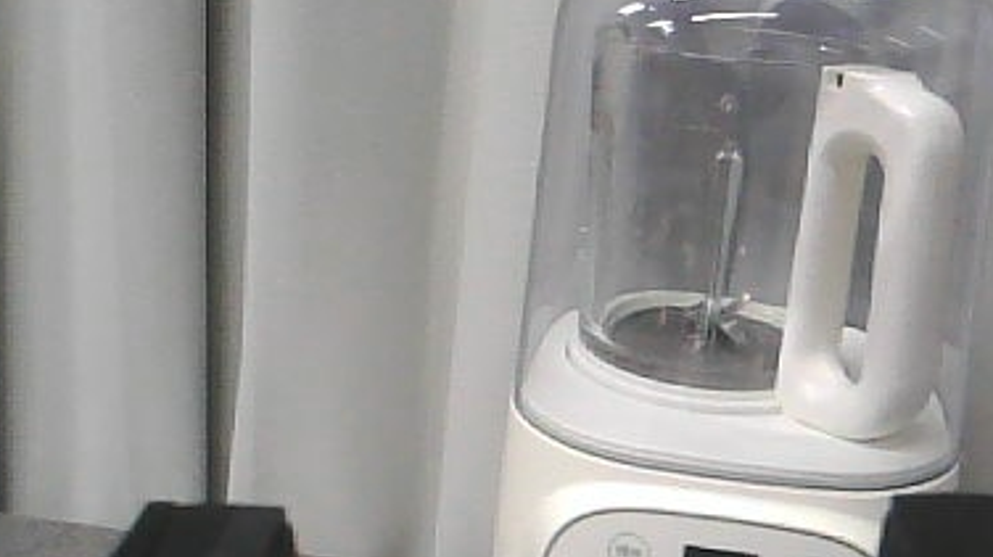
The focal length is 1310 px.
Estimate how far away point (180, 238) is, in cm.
72.9
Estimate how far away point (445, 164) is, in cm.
72.4
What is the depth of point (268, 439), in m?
0.747
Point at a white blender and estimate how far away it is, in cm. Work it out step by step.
Position in the image: (740, 392)
Edges: (519, 351), (957, 406)
Size in pixels = sqrt((957 - 519)**2 + (406 - 351)**2) = 441 px
True size ~ 20.1 cm
Distance from the camera = focal length * true size / size in pixels = 1310 * 20.1 / 441 = 59.7 cm
